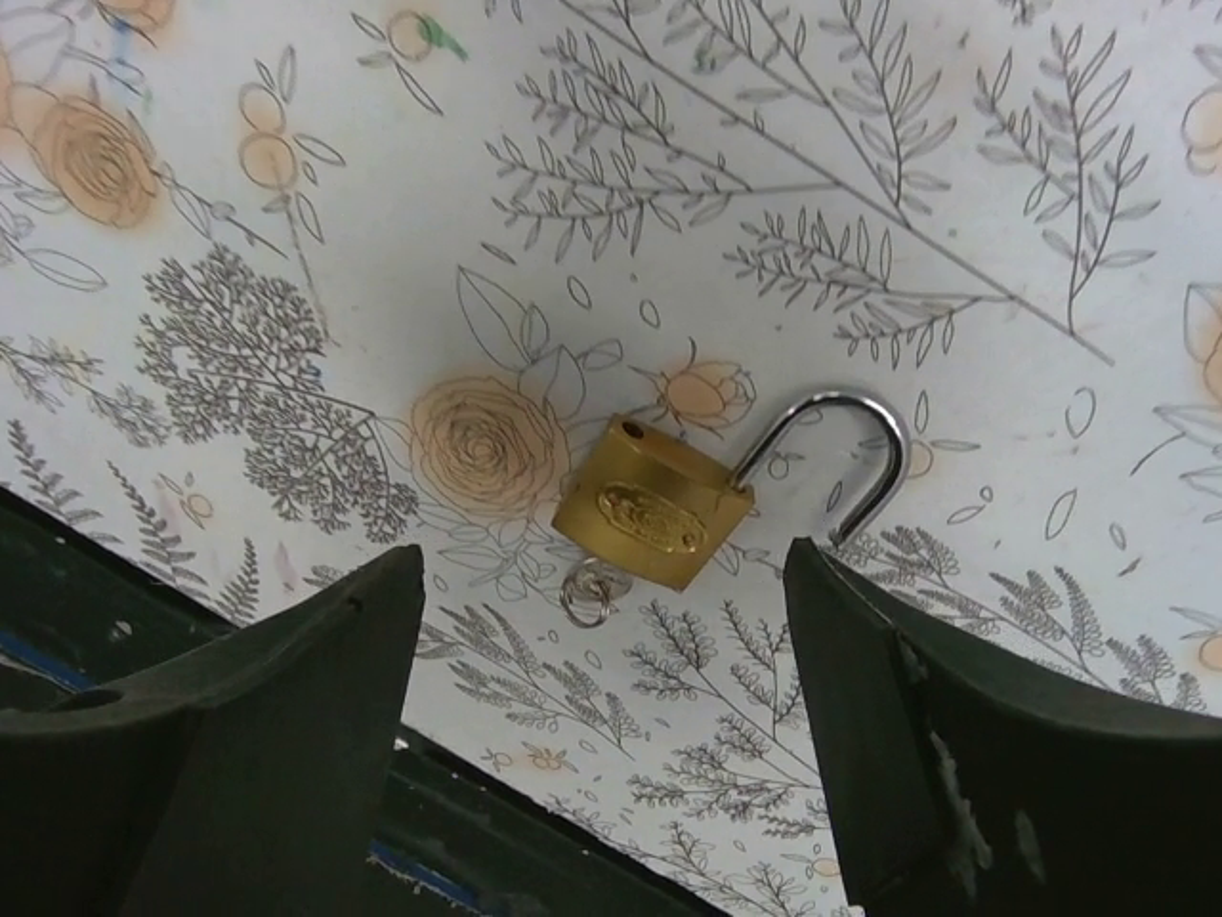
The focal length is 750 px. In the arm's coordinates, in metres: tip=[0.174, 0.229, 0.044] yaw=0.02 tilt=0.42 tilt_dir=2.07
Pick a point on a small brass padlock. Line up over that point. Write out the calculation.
Small brass padlock: pixel (653, 505)
Spot straight below the gripper: (625, 507)
Offset right in the image ≈ 0.006 m
Offset up in the image ≈ 0.002 m
Image right, in the arm's axes = (cos(yaw), sin(yaw)) = (cos(0.02), sin(0.02)) = (1.000, 0.020)
Image up, in the arm's axes = (-sin(yaw), cos(yaw)) = (-0.020, 1.000)
Move = offset right × image right + offset up × image up = 0.006 × (1.000, 0.020) + 0.002 × (-0.020, 1.000) = (0.006, 0.002) m
Target = tip + move = (0.174, 0.229) + (0.006, 0.002) = (0.180, 0.231) m
Length of the move = √(0.006² + 0.002²) = 0.006 m
Already lined up (within 0.02 m)? 0.006 < 0.02, so yes
